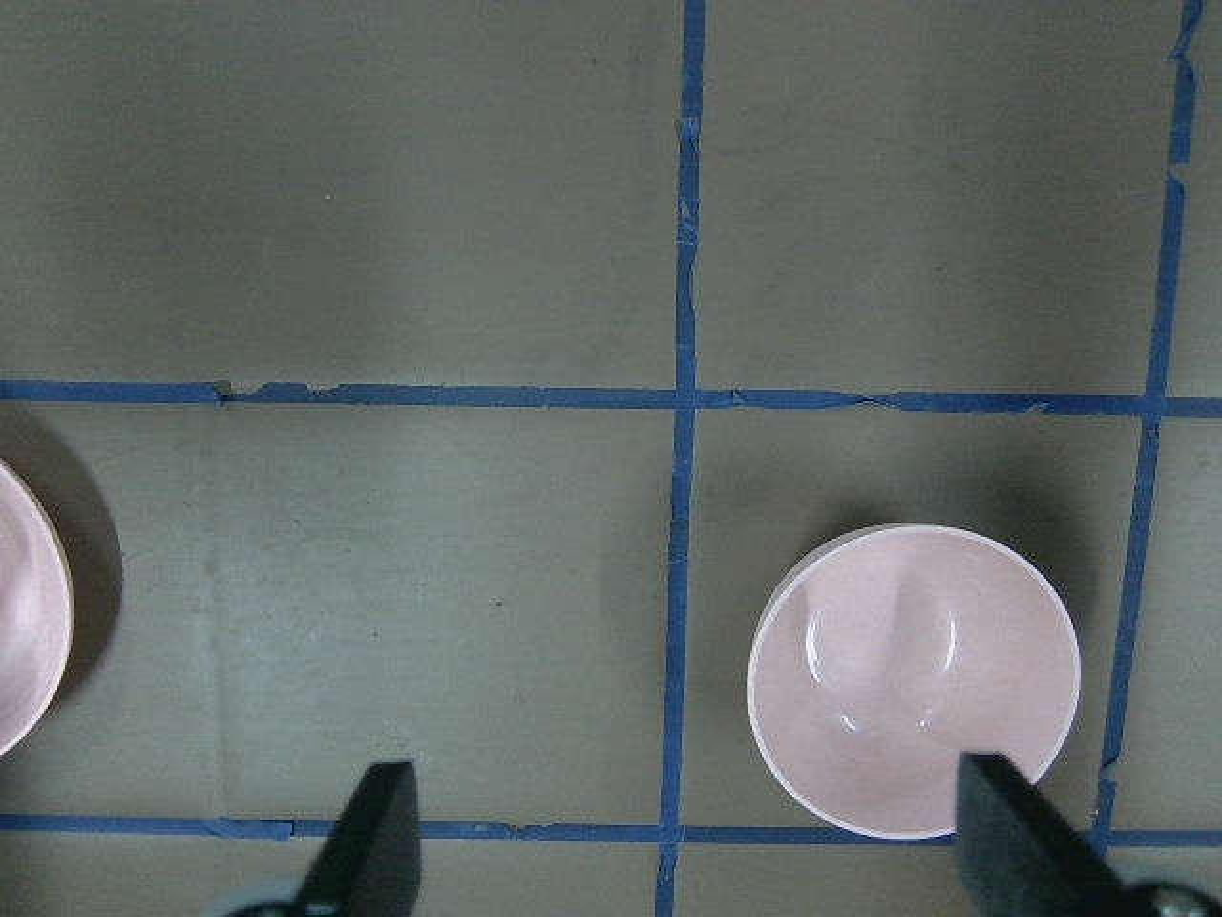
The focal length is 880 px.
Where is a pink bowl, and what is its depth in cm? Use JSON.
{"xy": [913, 644], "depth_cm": 46.0}
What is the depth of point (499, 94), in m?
0.419
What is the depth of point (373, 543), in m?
0.454
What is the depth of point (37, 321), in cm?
43.7
